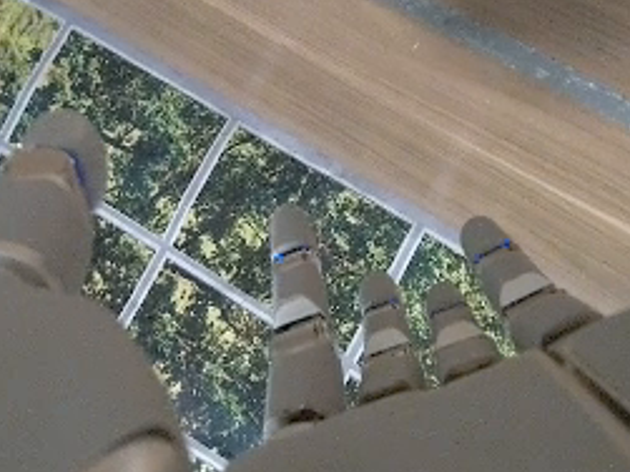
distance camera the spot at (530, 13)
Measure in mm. 209 mm
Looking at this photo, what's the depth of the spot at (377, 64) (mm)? 307 mm
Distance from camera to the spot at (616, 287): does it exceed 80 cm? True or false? False
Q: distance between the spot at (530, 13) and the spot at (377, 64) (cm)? 10.8 cm
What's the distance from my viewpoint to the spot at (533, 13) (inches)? 8.2 in
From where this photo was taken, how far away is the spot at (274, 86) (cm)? 42.9 cm
